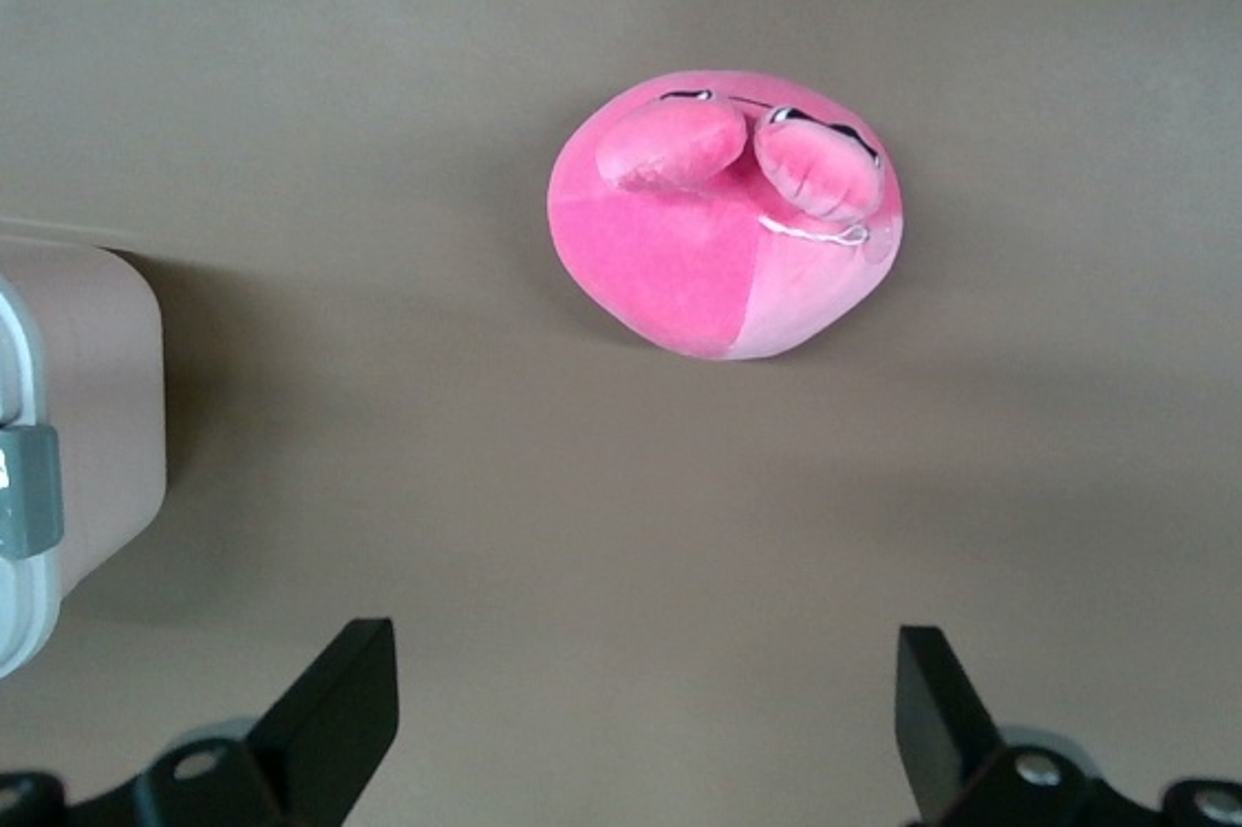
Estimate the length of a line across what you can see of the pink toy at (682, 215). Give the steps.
Real size ≈ 17.9 cm
Edge pixels: (550, 215), (901, 215)
Size in pixels = 901 - 550 = 351 px
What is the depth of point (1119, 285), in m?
0.523
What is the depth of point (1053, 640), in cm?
57.2
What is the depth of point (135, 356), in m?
0.498
